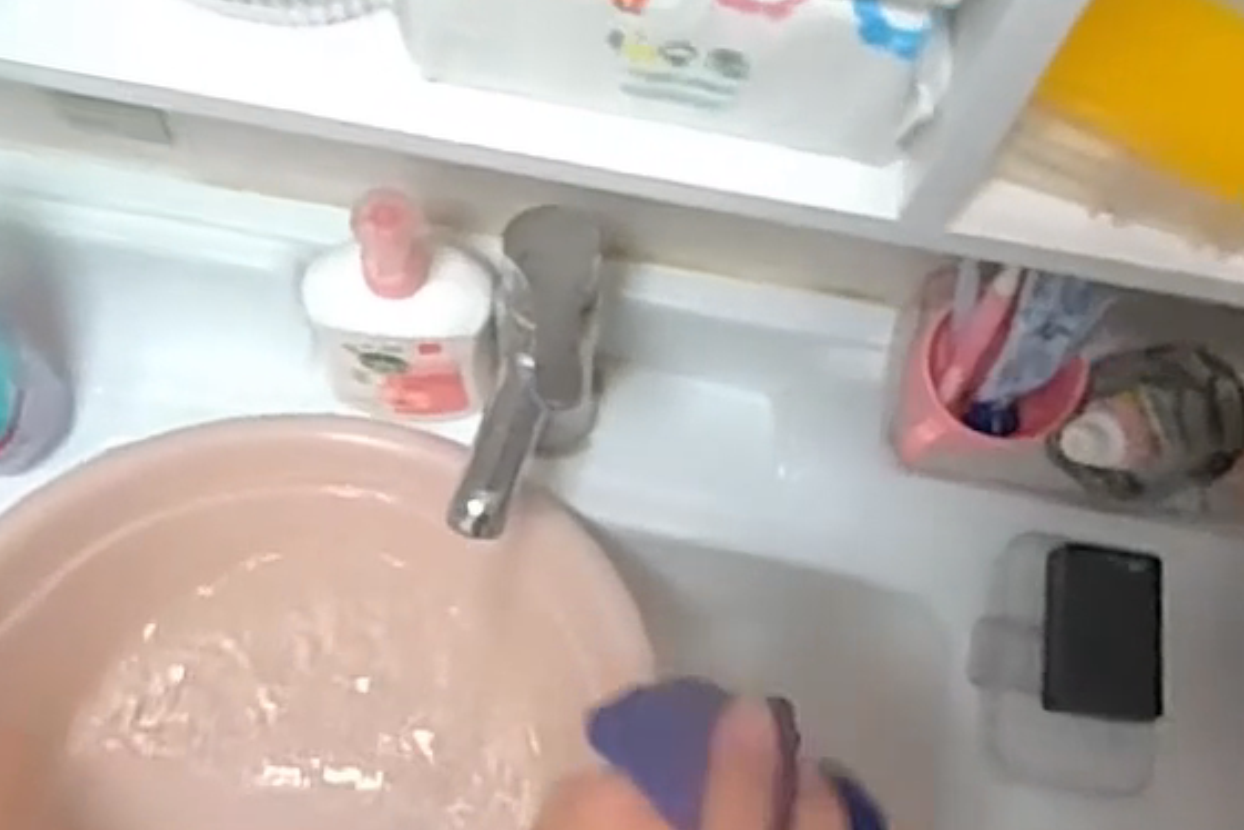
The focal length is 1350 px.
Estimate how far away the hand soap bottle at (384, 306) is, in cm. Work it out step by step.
Edges: (396, 192), (398, 421)
Real size ≈ 11.7 cm
Apparent size = √((398 − 396)² + (421 − 192)²) = 229 px
Distance from the camera = focal length × real size / apparent size = 1350 × 11.7 / 229 = 69.0 cm
